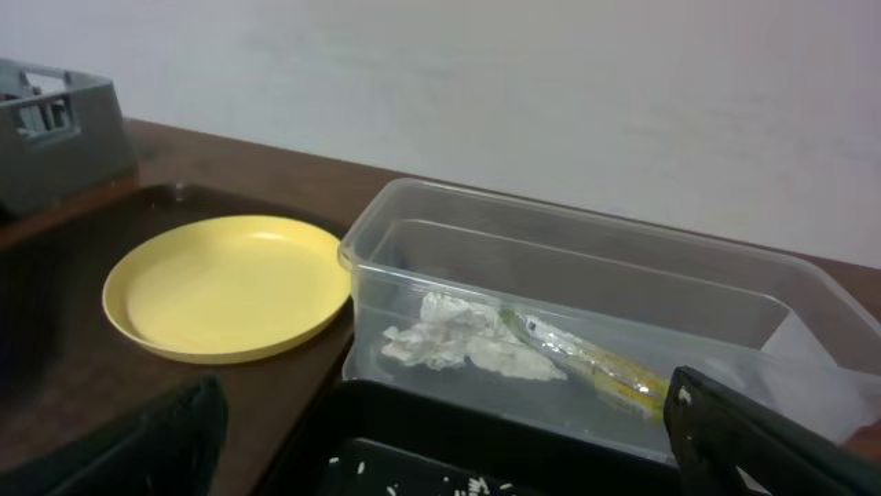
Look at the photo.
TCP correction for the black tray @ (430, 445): Left 4 mm, down 140 mm
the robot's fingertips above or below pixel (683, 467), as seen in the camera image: Above
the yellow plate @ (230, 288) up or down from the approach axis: Down
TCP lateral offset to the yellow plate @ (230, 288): Left 171 mm
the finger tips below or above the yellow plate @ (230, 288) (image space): Below
